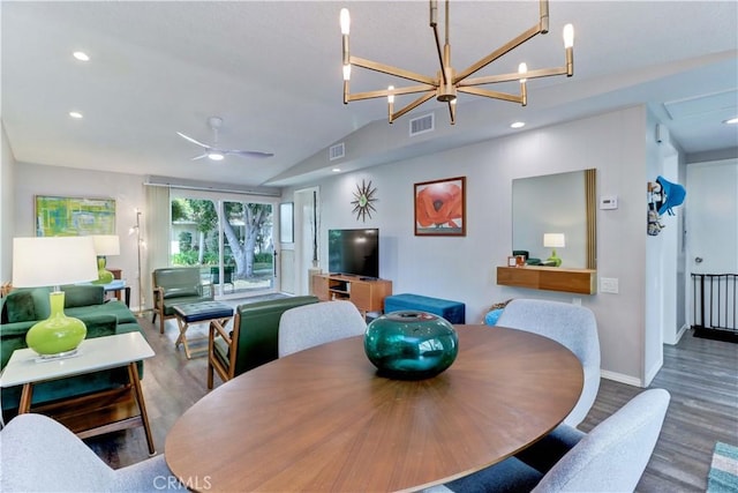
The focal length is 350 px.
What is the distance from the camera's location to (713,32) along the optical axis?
2109 mm

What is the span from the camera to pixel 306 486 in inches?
28.0

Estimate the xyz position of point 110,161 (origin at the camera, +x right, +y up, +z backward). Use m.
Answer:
(-4.20, 1.38, -5.61)

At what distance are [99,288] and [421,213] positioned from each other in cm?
425

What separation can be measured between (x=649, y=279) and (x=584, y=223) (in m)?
0.72

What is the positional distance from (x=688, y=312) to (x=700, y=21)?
14.1ft

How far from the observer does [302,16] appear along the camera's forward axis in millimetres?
2383

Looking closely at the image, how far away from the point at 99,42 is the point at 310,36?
71.7 inches

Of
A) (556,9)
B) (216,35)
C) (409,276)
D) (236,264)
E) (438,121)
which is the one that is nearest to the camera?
(556,9)

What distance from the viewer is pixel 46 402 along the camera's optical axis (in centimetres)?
233

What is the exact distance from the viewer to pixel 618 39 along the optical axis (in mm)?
2299

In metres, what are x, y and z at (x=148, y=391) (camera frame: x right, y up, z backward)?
(-1.87, -1.23, -2.92)

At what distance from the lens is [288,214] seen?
789 centimetres

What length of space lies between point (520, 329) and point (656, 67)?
7.18 ft

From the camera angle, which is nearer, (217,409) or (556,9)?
(217,409)

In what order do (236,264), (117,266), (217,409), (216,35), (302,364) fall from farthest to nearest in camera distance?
(236,264)
(117,266)
(216,35)
(302,364)
(217,409)

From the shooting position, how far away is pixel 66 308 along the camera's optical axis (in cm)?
404

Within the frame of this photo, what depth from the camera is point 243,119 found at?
4496 mm

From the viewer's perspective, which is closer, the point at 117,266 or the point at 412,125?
the point at 412,125

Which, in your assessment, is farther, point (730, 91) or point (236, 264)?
point (236, 264)

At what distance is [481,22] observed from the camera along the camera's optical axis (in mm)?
2277

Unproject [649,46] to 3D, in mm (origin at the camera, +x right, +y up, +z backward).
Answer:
(1881, 1337, -2318)

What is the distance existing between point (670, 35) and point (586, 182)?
1.34 m
